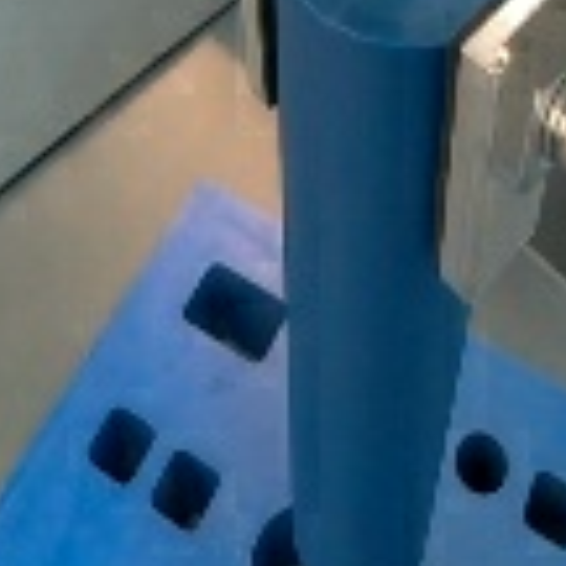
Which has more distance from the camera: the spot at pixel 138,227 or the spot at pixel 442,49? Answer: The spot at pixel 138,227.
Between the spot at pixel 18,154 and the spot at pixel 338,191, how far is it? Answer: Approximately 38.6cm.
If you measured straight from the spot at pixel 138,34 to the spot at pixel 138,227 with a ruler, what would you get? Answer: Approximately 10.5cm.
